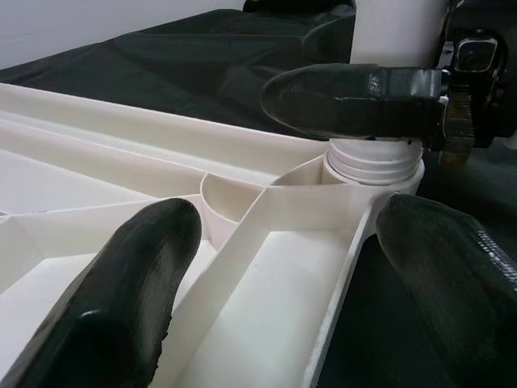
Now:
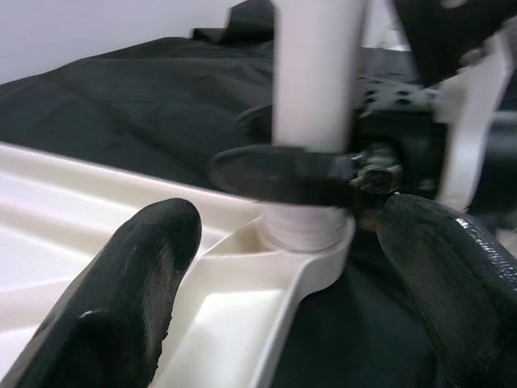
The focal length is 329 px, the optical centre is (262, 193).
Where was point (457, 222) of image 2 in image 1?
on the gripper
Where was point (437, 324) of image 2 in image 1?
on the gripper
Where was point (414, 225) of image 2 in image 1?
on the gripper
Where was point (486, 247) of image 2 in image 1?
on the gripper
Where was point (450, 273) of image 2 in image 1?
on the gripper
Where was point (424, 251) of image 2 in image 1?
on the gripper
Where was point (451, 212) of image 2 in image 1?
on the gripper
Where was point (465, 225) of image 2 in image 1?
on the gripper
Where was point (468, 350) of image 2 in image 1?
on the gripper
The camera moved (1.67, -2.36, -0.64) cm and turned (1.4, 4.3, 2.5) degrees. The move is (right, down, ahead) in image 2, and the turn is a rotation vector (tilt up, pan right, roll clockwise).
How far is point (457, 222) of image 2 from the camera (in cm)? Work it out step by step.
Same point in image 1: it moves with the camera, so can't triangulate
Estimated depth ≈ 6.8 cm
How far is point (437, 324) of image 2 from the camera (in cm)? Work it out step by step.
Same point in image 1: it moves with the camera, so can't triangulate
Estimated depth ≈ 7.2 cm
